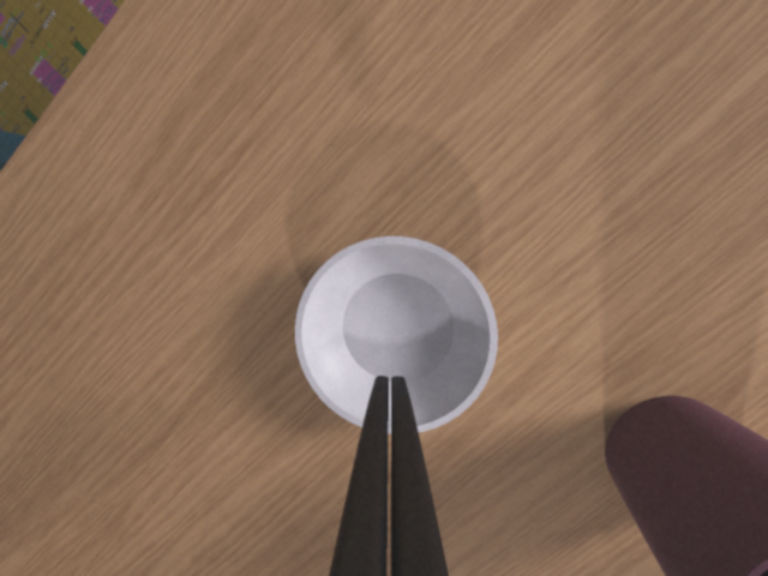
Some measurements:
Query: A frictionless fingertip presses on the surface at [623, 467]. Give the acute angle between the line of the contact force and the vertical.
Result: around 87°
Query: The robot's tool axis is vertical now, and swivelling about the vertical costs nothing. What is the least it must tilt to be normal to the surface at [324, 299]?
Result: around 48°
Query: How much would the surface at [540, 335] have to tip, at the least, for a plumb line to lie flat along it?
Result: around 90°
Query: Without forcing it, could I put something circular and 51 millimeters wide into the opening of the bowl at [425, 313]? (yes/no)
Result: yes
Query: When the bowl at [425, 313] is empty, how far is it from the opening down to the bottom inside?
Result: around 21 millimeters
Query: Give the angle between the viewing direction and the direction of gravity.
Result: around 12°
